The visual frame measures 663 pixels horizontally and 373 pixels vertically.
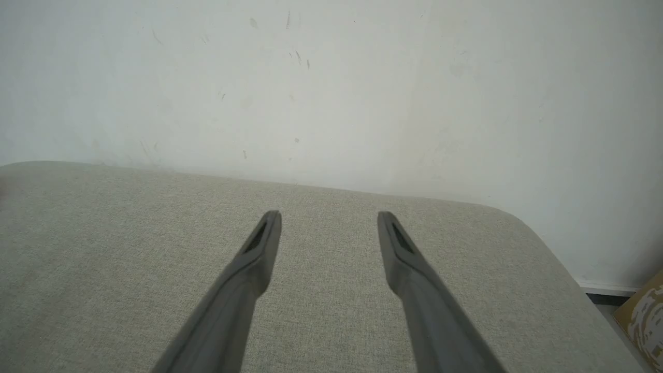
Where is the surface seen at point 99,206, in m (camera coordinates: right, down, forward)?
(-0.337, 0.031, 0.364)

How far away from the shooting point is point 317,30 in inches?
16.92

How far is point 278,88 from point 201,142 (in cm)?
23.1

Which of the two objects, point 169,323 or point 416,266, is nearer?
point 416,266

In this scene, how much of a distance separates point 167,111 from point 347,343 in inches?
22.43

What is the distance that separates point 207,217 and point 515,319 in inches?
15.56

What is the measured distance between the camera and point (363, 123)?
513 mm

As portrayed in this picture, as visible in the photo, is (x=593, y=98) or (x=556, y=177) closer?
(x=593, y=98)

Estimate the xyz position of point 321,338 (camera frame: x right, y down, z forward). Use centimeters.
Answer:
(-0.7, 14.0, 23.2)

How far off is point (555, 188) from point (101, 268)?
2.575 feet

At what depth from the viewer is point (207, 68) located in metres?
0.483

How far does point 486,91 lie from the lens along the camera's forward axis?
1.488 feet

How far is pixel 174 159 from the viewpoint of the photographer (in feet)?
2.034

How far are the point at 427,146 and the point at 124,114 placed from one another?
2.192ft

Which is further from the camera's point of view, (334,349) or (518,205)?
(518,205)

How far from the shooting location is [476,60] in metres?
0.430

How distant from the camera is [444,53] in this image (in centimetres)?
42.9

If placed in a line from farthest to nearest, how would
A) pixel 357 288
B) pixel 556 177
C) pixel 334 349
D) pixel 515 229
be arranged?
pixel 556 177, pixel 515 229, pixel 357 288, pixel 334 349

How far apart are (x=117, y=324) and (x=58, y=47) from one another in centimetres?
60.3

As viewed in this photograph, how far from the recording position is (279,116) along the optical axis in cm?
52.3

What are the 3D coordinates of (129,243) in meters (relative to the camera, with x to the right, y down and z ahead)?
(-0.244, 0.072, 0.306)

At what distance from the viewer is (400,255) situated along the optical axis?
8.1 cm

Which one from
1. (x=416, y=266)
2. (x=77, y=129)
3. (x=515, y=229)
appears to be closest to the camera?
(x=416, y=266)
